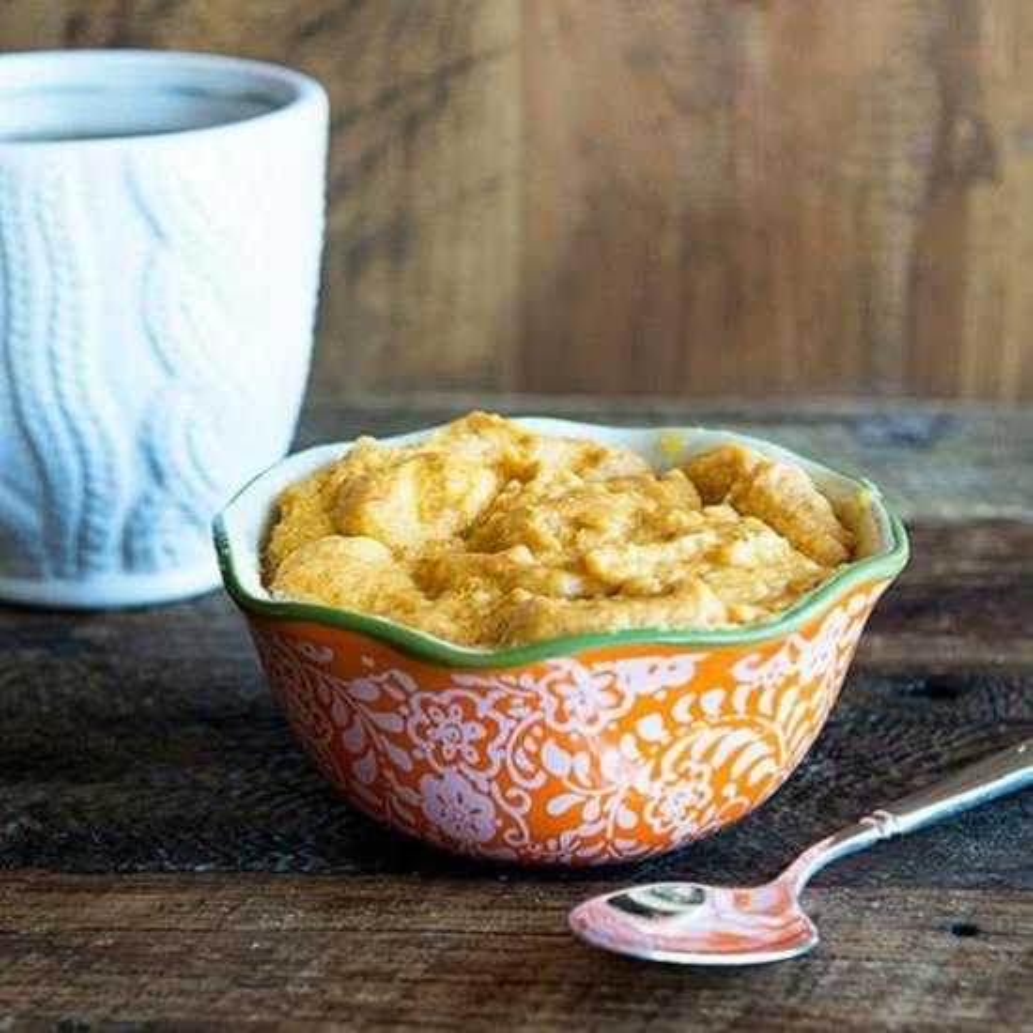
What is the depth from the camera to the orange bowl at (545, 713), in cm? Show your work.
Edges: (215, 527), (906, 567)
Physical size across the line of sight ~ 13.4 cm
Apparent size = sqrt((906 - 215)**2 + (567 - 527)**2) = 692 px
Focal length ~ 3670 px
Depth = focal length * physical size / apparent size = 3670 * 13.4 / 692 = 71.1 cm
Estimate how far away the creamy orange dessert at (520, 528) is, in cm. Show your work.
Edges: (275, 502), (831, 576)
Physical size across the line of sight ~ 11.4 cm
Apparent size = sqrt((831 - 275)**2 + (576 - 502)**2) = 561 px
Depth = focal length * physical size / apparent size = 3670 * 11.4 / 561 = 74.6 cm
